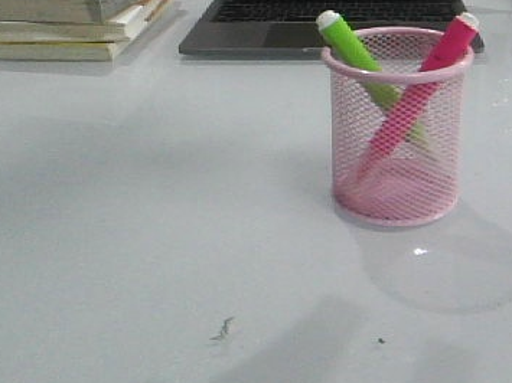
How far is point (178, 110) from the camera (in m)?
0.593
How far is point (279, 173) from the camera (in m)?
0.496
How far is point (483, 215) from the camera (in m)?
0.440
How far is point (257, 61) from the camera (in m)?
0.695
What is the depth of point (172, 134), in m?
0.553
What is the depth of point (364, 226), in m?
0.424
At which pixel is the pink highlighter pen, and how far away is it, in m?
(443, 52), 0.414 m
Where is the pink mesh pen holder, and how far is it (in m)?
(398, 140), 0.401 m
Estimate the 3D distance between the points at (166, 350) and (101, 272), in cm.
7.8
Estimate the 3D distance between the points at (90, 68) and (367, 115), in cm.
40.1
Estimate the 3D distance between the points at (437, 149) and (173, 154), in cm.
21.2
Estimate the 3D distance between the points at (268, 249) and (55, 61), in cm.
40.0
